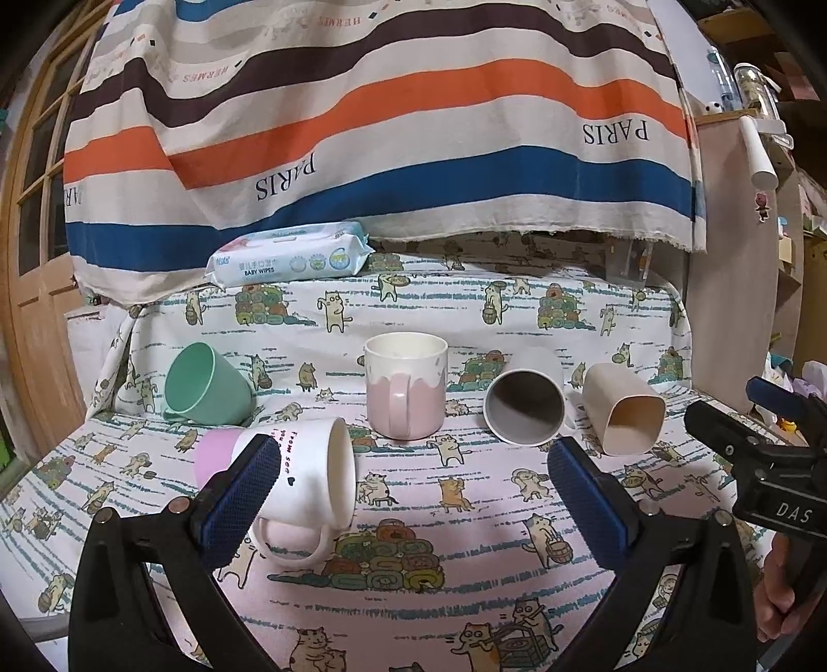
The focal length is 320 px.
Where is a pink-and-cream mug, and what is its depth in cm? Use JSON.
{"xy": [406, 365], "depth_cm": 28.3}
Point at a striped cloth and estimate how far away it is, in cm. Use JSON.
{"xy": [222, 120], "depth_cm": 29.9}
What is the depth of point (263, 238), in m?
0.375
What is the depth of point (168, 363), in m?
0.362
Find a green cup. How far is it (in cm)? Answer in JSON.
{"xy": [202, 374], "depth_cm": 33.8}
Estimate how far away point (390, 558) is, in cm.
17.5
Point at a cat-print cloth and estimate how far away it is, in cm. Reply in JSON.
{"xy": [460, 565], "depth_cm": 16.8}
